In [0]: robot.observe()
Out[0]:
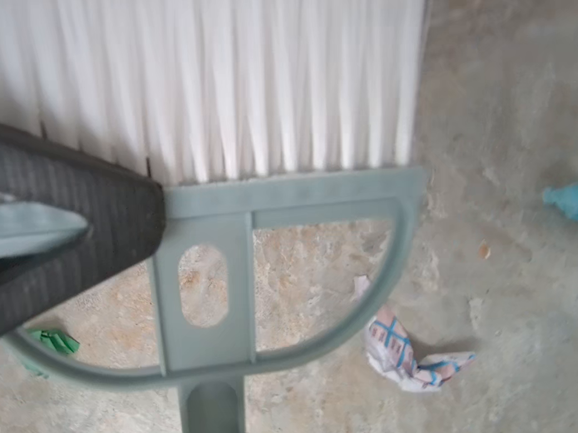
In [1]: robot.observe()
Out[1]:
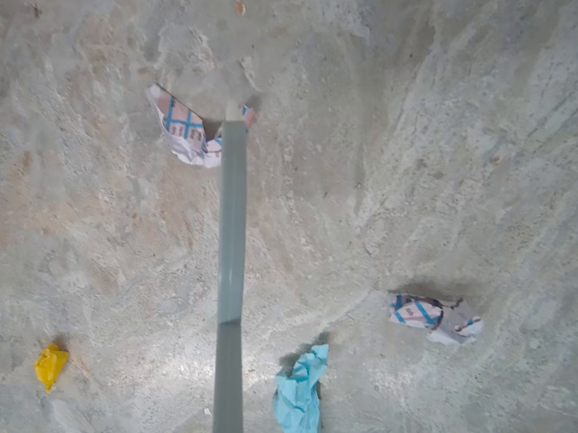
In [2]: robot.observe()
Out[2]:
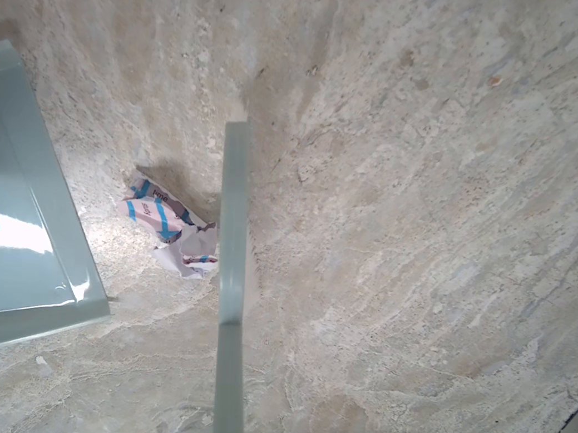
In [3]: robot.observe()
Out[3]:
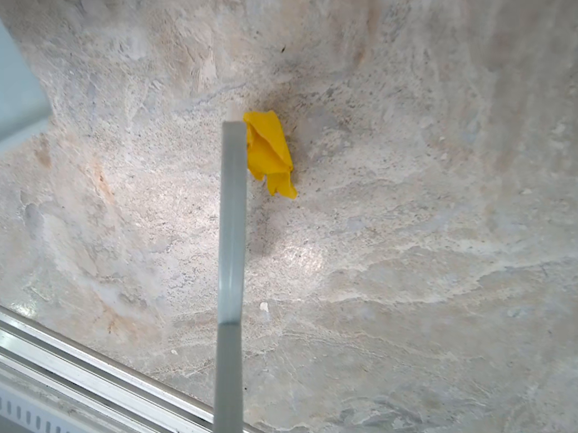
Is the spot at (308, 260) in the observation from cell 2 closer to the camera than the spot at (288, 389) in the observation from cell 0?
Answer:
Yes.
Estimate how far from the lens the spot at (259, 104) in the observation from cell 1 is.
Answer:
Approx. 291 millimeters.
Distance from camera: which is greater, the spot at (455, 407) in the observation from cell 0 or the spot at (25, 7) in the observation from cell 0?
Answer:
The spot at (455, 407) in the observation from cell 0.
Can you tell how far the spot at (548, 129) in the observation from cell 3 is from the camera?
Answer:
Approx. 195 millimeters.
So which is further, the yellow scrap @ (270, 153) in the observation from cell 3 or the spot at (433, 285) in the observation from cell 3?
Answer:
The spot at (433, 285) in the observation from cell 3.
